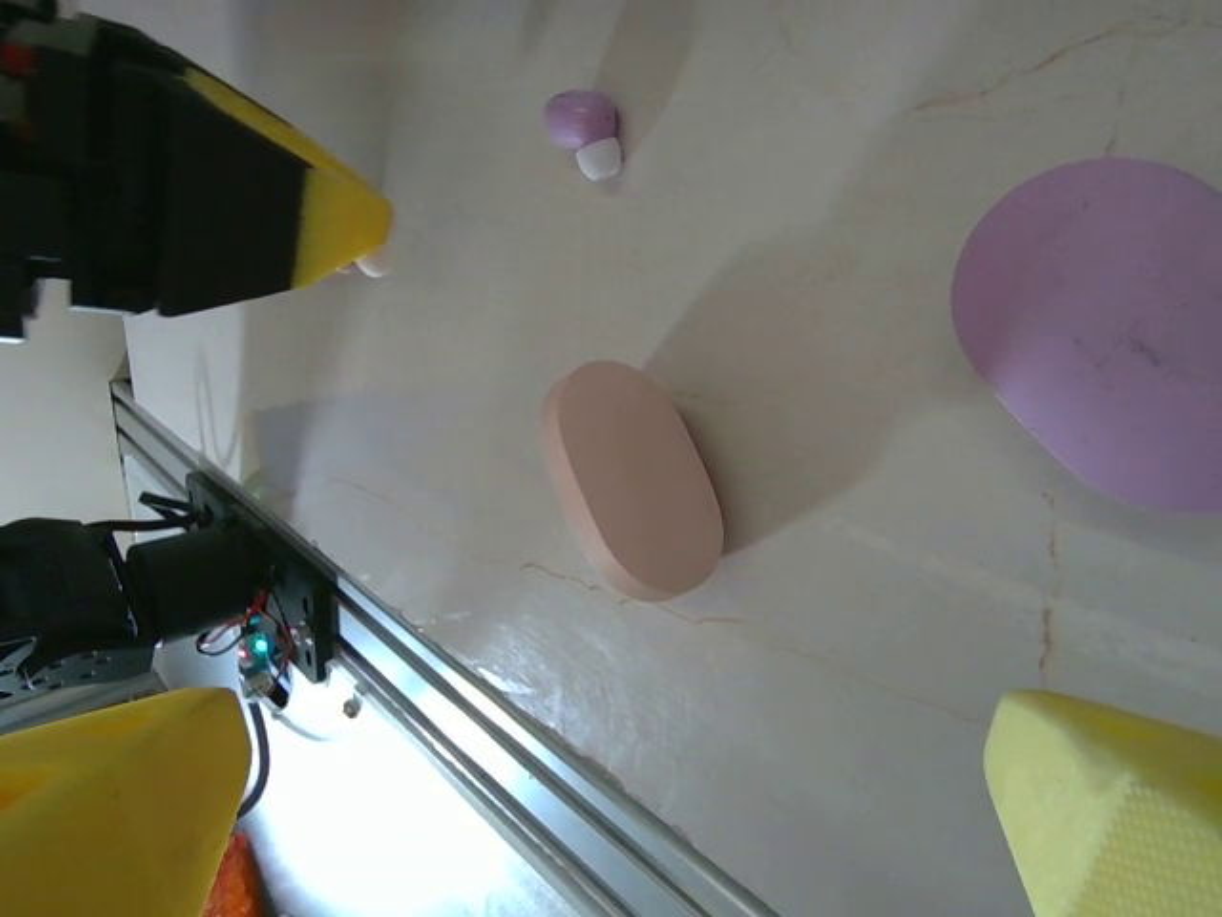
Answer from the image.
Which is the closer of the two, the metal rail or the pink case @ (631,476)?
A. the metal rail
B. the pink case

B

Whats the length of the pink case @ (631,476)
A. 131 mm
B. 60 mm

B

